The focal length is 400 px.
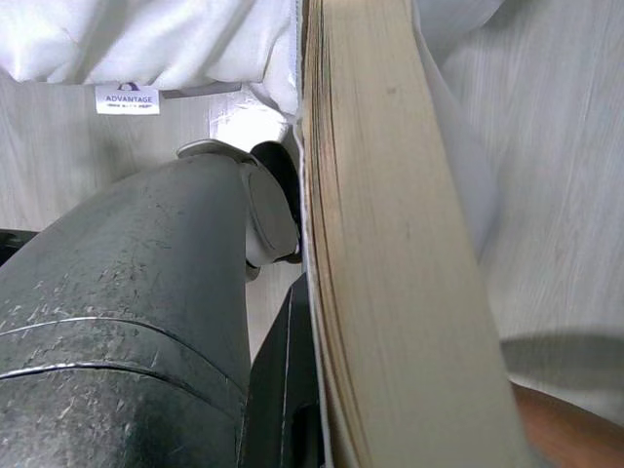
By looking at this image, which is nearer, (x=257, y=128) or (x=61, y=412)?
(x=61, y=412)

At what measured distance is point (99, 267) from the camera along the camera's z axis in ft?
0.36

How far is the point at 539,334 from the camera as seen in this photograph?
655 mm

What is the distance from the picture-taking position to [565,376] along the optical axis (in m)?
0.66

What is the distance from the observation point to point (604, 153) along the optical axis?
0.58m

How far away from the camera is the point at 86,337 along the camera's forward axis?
0.09m

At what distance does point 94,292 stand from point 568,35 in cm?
67.9

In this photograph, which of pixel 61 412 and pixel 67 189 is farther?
pixel 67 189

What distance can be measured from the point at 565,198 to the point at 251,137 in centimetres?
49.5

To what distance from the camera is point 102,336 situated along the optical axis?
92mm

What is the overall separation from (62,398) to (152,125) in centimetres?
57.6

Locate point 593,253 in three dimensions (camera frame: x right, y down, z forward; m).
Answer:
(0.456, 0.041, 0.623)

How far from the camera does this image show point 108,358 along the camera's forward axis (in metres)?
0.09

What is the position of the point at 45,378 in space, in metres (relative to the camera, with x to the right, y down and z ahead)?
(-0.057, 0.032, 0.083)

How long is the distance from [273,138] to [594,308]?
0.59 m

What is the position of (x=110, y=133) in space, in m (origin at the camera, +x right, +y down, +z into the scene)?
(-0.304, -0.146, 0.595)

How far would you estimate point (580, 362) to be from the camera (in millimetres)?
654

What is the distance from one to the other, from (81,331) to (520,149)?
63.6 centimetres

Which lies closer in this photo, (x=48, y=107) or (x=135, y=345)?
(x=135, y=345)

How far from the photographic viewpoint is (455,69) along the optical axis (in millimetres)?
565

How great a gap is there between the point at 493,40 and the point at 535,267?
0.35m
